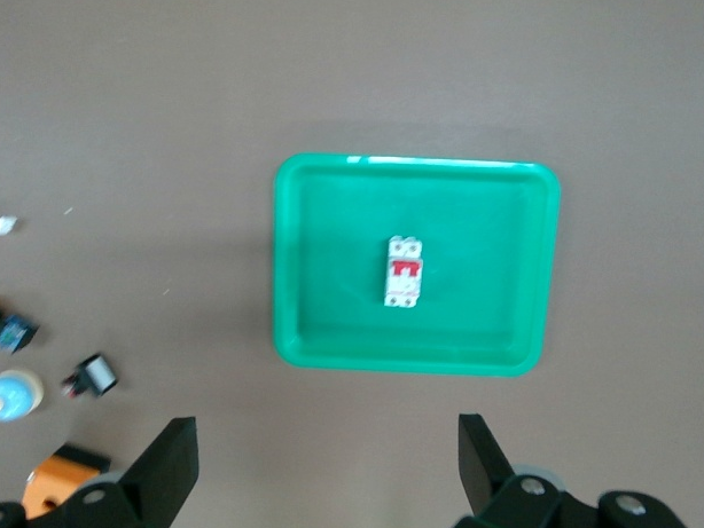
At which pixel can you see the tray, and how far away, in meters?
(319,341), 0.579 meters

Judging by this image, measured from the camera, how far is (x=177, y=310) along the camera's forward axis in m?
0.583

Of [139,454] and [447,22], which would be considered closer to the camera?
[447,22]

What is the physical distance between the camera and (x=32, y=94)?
1.773 ft

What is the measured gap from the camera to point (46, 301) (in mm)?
589

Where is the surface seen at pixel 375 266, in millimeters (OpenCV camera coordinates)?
(30, 3, 562)

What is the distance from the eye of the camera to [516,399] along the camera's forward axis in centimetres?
58.4

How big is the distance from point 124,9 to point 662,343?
0.779 m

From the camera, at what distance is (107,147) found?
54.8cm

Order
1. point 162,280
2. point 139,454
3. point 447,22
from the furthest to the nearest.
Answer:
point 139,454 → point 162,280 → point 447,22

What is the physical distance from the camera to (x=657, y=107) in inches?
20.10

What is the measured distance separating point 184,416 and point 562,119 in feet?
2.031

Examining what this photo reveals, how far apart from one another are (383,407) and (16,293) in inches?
20.11

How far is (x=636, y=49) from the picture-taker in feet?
1.641

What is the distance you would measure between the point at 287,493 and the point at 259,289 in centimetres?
29.7

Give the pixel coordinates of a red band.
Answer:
(404,270)

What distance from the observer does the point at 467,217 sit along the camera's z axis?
54.4 cm

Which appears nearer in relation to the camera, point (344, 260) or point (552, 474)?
point (344, 260)

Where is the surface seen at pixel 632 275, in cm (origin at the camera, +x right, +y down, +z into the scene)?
(35.1, 1.4, 54.8)
